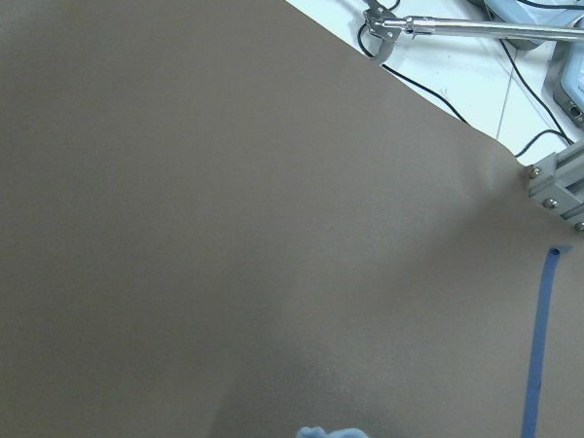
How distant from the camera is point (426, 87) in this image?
1.717 ft

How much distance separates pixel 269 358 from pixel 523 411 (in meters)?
0.16

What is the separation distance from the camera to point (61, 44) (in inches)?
9.58

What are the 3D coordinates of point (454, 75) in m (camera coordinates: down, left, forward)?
(-0.175, -0.198, 0.554)

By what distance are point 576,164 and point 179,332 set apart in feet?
0.91

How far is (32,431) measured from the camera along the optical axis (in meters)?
0.17

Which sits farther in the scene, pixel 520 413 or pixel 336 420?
pixel 520 413

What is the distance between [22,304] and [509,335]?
263 millimetres

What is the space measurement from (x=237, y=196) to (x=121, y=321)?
0.09 m

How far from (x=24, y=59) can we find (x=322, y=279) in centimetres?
19.0

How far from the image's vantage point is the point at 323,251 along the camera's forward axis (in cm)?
25.1

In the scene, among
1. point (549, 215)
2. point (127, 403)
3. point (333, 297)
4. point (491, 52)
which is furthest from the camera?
point (491, 52)

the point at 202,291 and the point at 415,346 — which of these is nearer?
the point at 202,291

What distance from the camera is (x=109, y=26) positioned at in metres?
0.26

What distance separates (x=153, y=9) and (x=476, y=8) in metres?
0.53

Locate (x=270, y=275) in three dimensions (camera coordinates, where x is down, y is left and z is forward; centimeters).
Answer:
(2.9, 1.1, 23.3)

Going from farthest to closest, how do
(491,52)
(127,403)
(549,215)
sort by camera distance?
(491,52), (549,215), (127,403)

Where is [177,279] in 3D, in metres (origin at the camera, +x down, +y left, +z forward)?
(0.029, 0.054, 0.214)

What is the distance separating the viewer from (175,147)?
0.24 meters

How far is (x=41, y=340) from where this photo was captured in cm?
18.3

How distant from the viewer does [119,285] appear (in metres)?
0.20

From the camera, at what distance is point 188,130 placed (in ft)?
0.82

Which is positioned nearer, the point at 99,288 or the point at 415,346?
the point at 99,288
